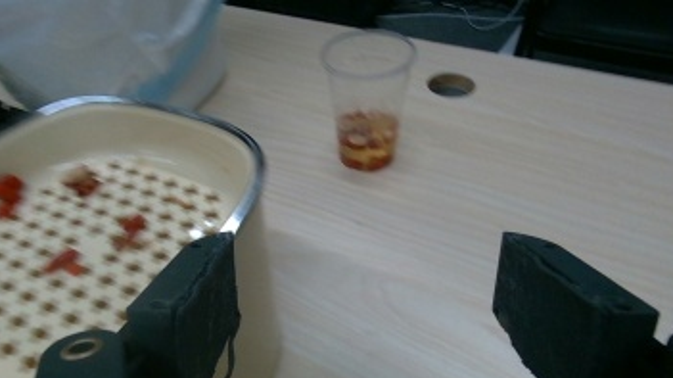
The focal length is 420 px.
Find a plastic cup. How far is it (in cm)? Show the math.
Location: (367, 56)
Opposite edges: (368, 31), (368, 169)
Span in the image = 169 - 31 = 138 px
Actual span ≈ 10.7 cm
Distance = focal length * actual span / span in the image = 420 * 10.7 / 138 = 32.6 cm
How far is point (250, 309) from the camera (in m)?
0.184
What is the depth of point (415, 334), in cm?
25.6
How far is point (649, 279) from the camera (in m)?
0.271
